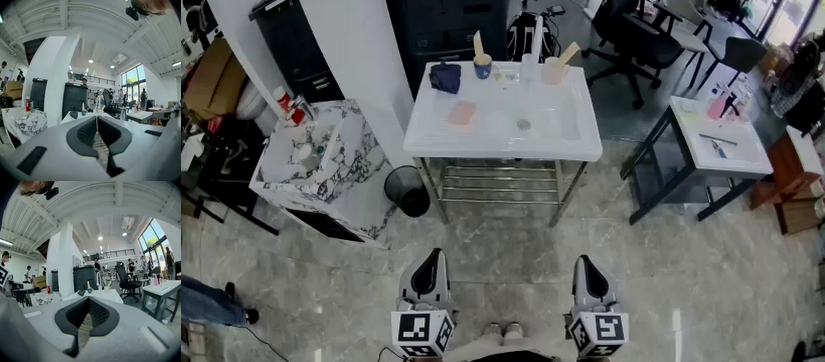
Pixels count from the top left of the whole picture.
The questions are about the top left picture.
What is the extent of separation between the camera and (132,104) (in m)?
1.733

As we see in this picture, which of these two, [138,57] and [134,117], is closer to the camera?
[134,117]

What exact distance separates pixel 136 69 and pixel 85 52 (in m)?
5.875

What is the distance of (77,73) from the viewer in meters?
6.516

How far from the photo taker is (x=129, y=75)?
16.573 ft

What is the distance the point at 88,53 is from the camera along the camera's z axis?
5548 millimetres

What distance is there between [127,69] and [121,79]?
164.4 centimetres

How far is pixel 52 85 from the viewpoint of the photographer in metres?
0.697

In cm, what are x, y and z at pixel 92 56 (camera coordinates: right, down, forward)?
(19.6, -396.6, 559.0)

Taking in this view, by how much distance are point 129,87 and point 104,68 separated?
4.035m

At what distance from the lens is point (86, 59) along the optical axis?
624.1cm

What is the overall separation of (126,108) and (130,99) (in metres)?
4.127

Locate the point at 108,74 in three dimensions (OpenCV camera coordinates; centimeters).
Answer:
(246.3, -231.7, 700.2)

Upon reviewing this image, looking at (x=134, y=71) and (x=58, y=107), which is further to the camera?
(x=134, y=71)

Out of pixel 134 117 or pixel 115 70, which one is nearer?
pixel 134 117

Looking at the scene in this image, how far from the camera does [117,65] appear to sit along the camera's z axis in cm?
587.0

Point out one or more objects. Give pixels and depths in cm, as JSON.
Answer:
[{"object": "blue cup", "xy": [84, 112], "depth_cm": 81.8}]

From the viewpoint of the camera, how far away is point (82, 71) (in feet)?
21.496
